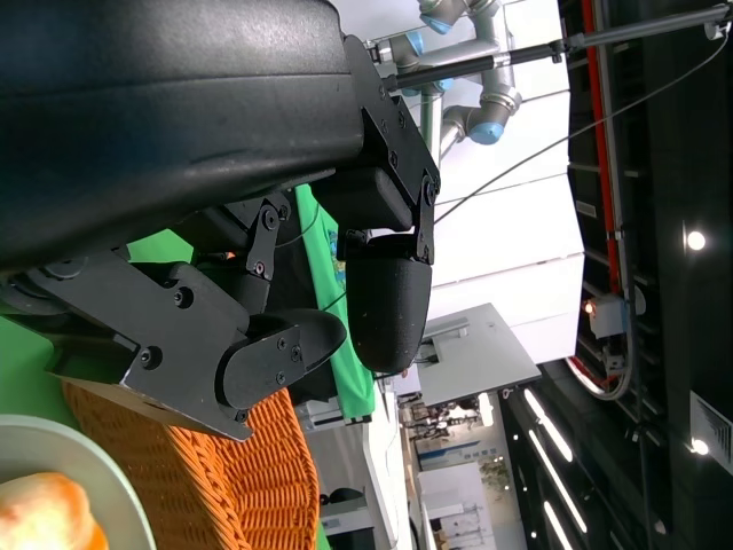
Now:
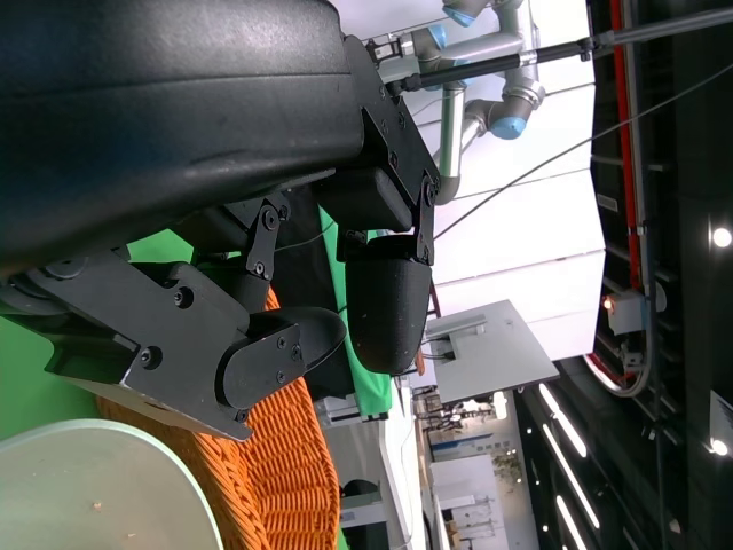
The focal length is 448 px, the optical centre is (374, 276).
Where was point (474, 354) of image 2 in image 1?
[458, 357]
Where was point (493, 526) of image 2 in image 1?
[481, 534]
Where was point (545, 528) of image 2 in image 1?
[534, 535]
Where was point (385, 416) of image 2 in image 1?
[368, 419]
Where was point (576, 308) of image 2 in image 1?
[557, 311]
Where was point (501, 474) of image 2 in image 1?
[488, 482]
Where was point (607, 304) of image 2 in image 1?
[588, 308]
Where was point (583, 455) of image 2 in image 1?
[569, 460]
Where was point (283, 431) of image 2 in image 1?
[261, 426]
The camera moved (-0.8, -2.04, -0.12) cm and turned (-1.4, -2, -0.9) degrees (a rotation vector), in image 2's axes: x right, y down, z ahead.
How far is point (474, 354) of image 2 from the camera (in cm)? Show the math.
In image 1: (458, 357)
Lens distortion: small
Without the rotation = (458, 357) rotated by (1.4, 2, 0.9) degrees = (473, 348)
Disparity in y = 348 − 354 = -6 px, too small to triangulate
Depth by eye ≈ 145.6 cm
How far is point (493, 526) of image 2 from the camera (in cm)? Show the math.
In image 1: (481, 534)
Lens distortion: small
Without the rotation = (481, 534) rotated by (1.4, 2, 0.9) degrees = (492, 524)
Disparity in y = 524 − 526 = -2 px, too small to triangulate
Depth by eye ≈ 478.8 cm
